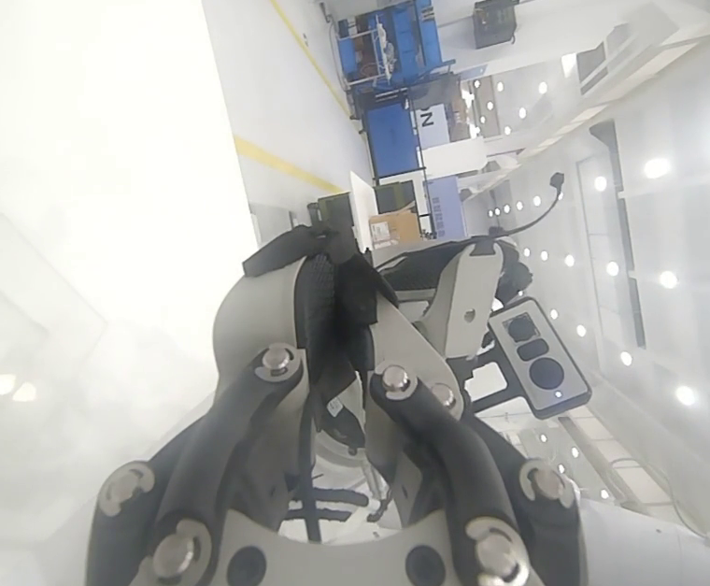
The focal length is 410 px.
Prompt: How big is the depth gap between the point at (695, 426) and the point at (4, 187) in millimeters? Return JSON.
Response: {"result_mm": 4767}

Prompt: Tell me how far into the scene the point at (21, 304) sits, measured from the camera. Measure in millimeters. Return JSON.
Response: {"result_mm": 261}

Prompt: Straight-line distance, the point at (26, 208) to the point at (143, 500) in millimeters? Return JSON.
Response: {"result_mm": 285}

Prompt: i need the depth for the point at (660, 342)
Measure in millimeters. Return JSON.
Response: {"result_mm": 5367}

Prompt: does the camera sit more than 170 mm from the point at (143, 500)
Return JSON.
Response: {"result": false}

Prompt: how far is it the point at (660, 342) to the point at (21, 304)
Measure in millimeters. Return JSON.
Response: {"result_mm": 6547}

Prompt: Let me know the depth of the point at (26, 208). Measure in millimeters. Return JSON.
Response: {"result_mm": 273}

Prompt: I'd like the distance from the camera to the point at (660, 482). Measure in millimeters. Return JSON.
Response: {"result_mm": 5408}

